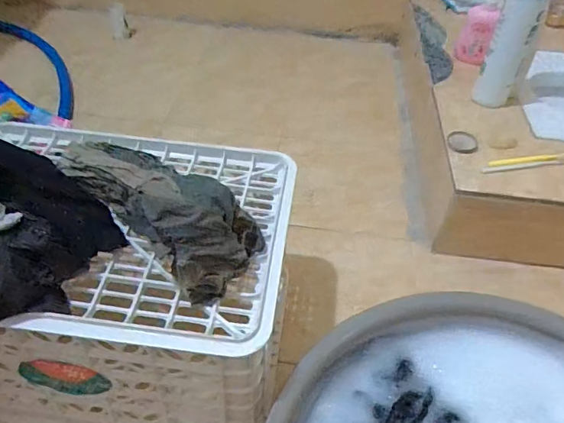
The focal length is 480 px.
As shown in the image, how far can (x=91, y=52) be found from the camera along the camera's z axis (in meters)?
1.463

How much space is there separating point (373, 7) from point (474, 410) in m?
1.546

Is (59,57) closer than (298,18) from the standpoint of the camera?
Yes

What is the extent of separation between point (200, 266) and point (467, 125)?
0.694 metres

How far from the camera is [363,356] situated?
63.1cm

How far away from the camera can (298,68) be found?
164.4 cm

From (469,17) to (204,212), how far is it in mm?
994

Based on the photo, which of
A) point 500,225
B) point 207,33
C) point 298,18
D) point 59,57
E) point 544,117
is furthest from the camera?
point 298,18

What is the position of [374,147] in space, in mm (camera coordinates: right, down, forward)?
(247, -171, 1283)

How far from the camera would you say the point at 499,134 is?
0.942 m

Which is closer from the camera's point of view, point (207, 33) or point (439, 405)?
point (439, 405)

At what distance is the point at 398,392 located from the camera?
620mm

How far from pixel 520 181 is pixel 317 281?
41.1 centimetres

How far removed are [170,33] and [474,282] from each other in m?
1.269

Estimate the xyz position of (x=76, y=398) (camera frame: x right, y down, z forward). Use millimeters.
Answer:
(-272, 248, 636)

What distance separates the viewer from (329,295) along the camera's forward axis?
878 millimetres

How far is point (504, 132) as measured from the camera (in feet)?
3.122

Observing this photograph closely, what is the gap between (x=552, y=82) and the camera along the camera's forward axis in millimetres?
1270

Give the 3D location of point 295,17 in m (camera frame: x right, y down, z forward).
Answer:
(0.051, -0.737, 1.816)

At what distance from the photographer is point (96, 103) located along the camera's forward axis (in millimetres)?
1307

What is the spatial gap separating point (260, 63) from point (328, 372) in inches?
49.55

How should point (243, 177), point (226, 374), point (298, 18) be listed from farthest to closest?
point (298, 18) > point (243, 177) > point (226, 374)

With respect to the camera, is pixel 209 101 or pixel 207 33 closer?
pixel 209 101
